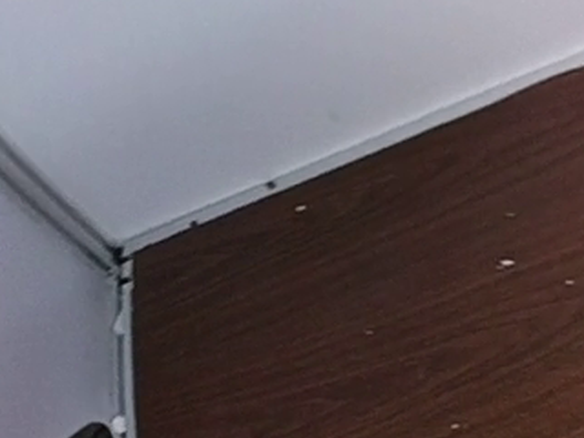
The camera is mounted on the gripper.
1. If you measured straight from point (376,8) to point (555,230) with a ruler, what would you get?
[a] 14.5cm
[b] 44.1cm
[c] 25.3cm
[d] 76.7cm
[c]
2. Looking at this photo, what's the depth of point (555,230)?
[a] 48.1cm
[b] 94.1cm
[a]
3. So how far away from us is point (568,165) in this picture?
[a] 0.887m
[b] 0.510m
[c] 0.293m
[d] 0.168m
[b]
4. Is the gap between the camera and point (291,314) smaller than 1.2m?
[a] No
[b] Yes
[b]
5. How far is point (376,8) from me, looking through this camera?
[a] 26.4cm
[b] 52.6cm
[b]
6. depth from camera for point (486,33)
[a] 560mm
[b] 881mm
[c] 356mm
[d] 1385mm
[a]
